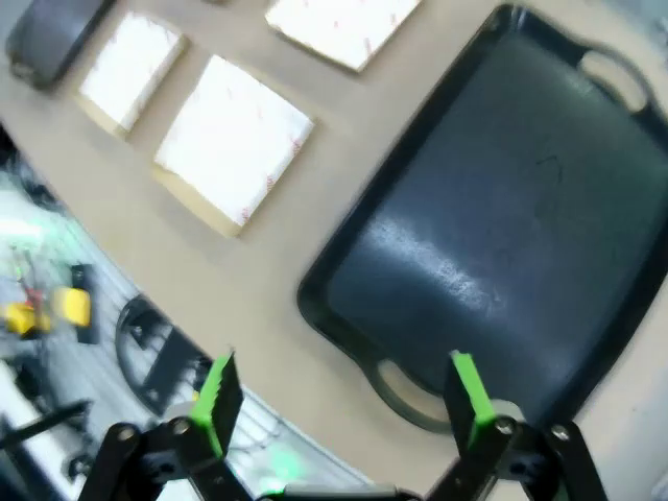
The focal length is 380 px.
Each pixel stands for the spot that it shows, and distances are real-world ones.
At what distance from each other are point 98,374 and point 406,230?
24.66 inches

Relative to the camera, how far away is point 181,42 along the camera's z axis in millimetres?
384

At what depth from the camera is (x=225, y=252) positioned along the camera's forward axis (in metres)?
0.379

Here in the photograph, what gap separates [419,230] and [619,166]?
0.222 metres

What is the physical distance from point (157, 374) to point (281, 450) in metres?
0.236

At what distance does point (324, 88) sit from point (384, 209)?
14.0cm

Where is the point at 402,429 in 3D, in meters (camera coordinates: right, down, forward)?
(0.066, 0.166, 0.342)

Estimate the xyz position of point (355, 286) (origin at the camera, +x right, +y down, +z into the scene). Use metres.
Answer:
(0.019, 0.024, 0.348)

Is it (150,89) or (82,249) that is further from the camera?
(82,249)

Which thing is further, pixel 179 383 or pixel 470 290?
pixel 179 383

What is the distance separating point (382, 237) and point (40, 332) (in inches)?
28.83

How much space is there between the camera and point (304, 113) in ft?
1.178

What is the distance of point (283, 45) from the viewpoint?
36.3 centimetres

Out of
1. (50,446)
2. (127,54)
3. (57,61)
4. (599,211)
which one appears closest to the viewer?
(599,211)

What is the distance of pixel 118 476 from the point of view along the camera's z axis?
2.69 inches

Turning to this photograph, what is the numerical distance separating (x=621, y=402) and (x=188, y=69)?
0.608 m

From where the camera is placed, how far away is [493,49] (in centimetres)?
31.8

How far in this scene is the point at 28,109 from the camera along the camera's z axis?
45.5 centimetres

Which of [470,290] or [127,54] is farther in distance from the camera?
[127,54]

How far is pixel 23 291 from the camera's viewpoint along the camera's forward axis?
1.942 feet

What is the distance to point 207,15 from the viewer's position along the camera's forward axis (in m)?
0.381

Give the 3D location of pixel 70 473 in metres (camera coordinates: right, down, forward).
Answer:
(-0.556, 0.449, 0.562)

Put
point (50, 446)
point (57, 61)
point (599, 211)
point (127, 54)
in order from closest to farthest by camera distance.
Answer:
point (599, 211) < point (127, 54) < point (57, 61) < point (50, 446)
